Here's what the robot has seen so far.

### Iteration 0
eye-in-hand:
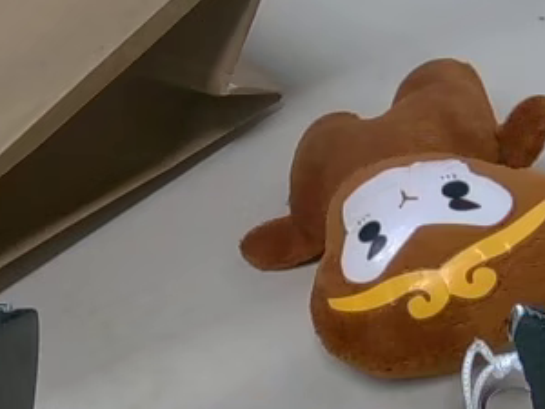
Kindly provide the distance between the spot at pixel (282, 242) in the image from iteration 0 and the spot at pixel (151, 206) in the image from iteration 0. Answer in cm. About 4.4 cm

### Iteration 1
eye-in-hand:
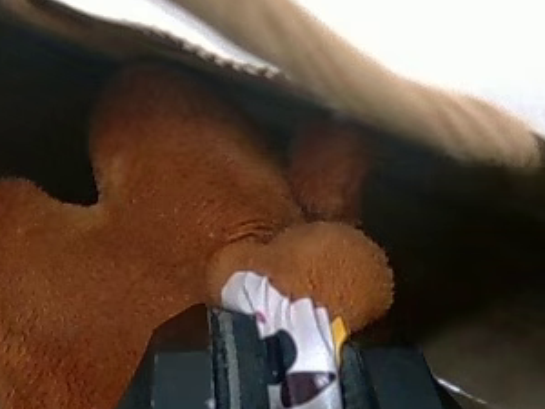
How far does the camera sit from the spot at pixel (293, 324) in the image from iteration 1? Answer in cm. About 8.2 cm
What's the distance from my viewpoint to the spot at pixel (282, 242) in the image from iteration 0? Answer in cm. About 21.1 cm
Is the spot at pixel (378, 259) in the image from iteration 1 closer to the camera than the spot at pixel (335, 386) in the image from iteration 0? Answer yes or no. Yes
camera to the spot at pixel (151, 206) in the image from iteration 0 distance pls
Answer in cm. About 22.4 cm
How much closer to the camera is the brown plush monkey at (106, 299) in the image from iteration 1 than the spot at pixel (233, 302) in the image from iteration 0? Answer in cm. 9.0 cm
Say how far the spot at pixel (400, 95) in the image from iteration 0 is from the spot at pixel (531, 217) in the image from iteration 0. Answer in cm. About 6.7 cm
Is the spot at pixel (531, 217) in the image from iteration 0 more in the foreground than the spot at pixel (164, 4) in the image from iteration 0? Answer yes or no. Yes
